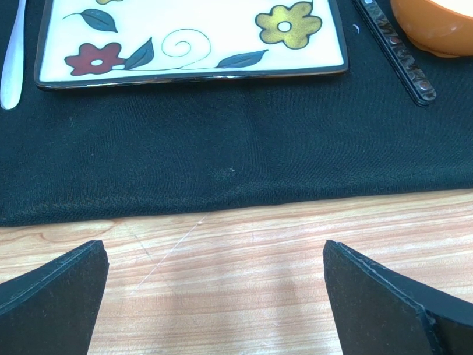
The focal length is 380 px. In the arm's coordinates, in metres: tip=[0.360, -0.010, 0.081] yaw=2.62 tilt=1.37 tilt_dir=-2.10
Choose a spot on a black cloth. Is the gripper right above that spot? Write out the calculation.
Black cloth: pixel (225, 158)
Spot straight below the gripper: (217, 297)
Gap right in the image ≈ 0.005 m
Gap up in the image ≈ 0.081 m
Image right, in the arm's axes = (cos(yaw), sin(yaw)) = (cos(2.62), sin(2.62)) = (-0.867, 0.498)
Image up, in the arm's axes = (-sin(yaw), cos(yaw)) = (-0.498, -0.867)
Move = gap right · image right + gap up · image up = 0.005 · (-0.867, 0.498) + 0.081 · (-0.498, -0.867) = (-0.045, -0.068) m
Goal = tip + move = (0.360, -0.010) + (-0.045, -0.068) = (0.315, -0.078) m
Length of the move = √((-0.045)² + (-0.068)²) = 0.082 m
Lined up (within 0.02 m)? 0.082 ≥ 0.02, so no
